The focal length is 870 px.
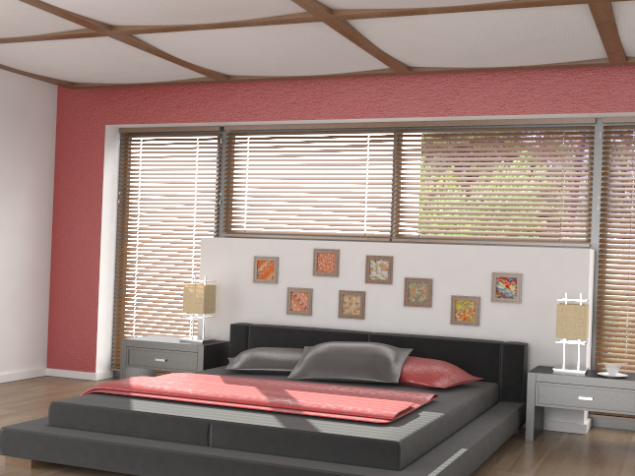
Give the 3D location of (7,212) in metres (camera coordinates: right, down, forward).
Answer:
(-2.43, -0.20, 6.95)

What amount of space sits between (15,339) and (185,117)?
2.24 m

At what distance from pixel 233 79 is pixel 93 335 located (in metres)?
2.45

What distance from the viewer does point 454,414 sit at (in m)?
4.54

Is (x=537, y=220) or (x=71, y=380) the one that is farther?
(x=71, y=380)

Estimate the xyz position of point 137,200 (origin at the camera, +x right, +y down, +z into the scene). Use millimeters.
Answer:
(-1493, -314, 7312)

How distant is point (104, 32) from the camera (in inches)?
206

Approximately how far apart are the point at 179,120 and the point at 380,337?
2.45 m

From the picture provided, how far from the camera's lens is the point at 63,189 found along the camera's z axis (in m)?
7.40

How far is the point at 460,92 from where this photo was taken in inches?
240

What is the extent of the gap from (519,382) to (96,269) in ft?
11.8

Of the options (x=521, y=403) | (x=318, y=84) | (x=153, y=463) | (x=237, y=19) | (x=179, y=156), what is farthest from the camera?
(x=179, y=156)

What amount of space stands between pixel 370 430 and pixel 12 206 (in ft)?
13.9

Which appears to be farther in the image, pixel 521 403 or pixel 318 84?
pixel 318 84

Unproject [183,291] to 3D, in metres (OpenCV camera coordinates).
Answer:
(-0.98, 0.39, 6.44)

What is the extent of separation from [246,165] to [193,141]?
58cm

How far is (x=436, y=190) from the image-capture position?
637 cm

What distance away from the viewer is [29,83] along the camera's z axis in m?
7.15

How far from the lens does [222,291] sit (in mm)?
6663

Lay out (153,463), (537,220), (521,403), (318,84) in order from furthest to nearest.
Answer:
(318,84)
(537,220)
(521,403)
(153,463)

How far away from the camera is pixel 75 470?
4.27 m

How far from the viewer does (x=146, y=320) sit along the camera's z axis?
7270 mm

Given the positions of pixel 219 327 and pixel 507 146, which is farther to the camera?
pixel 219 327
